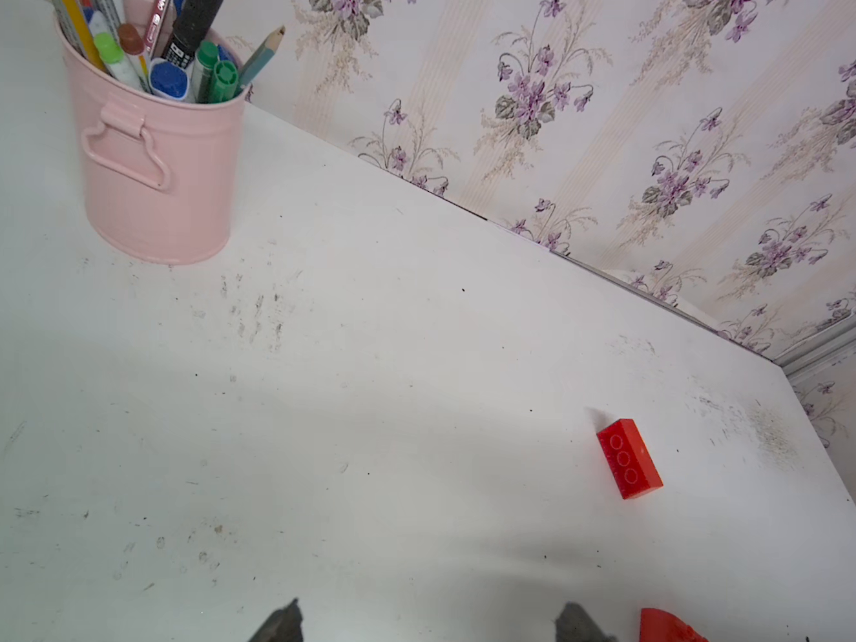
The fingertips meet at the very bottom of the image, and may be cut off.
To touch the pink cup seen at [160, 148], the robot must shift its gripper 15.3 cm left, 8.7 cm up and 21.2 cm forward.
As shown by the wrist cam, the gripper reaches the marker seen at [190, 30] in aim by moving up.
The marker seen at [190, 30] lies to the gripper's left.
